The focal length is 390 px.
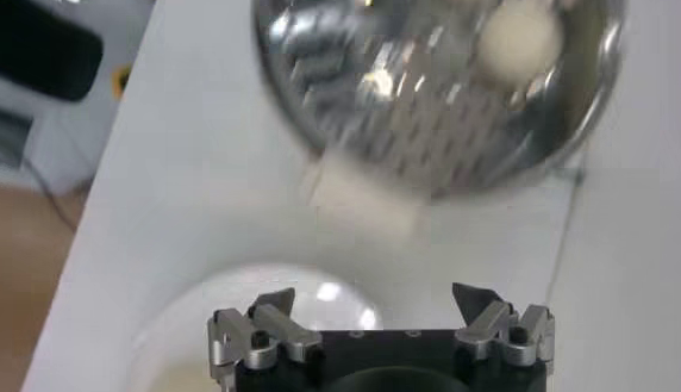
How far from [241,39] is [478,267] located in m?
0.408

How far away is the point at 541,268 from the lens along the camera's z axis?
0.529 meters

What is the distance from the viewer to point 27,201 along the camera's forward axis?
3.569 ft

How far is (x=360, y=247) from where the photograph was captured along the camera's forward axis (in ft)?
1.577

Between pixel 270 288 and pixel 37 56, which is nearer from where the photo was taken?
pixel 270 288

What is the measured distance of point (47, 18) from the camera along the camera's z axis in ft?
2.687

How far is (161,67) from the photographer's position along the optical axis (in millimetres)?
443

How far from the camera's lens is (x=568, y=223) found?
53.9 centimetres

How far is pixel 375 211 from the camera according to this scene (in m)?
0.283

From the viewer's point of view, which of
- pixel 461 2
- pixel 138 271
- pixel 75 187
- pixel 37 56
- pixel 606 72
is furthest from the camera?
pixel 75 187

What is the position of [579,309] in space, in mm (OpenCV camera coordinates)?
(313, 148, 494)

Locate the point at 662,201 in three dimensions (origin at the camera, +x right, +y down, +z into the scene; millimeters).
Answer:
(375, 7, 436)

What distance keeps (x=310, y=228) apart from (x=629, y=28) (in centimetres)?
55.6

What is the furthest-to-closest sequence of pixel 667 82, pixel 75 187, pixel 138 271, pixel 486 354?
pixel 75 187 > pixel 667 82 > pixel 138 271 > pixel 486 354

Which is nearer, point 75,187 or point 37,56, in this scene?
point 37,56

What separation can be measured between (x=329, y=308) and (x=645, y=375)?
34.9 centimetres

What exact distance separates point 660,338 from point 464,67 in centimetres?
35.1

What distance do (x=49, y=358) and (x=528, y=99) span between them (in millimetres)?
544

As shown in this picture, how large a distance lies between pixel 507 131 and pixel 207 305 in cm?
35.8

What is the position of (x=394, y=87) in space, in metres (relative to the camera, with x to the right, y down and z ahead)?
(0.047, -0.094, 0.340)

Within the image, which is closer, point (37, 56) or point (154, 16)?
point (154, 16)

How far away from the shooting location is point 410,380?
13.0 cm

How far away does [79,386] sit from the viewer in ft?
1.367
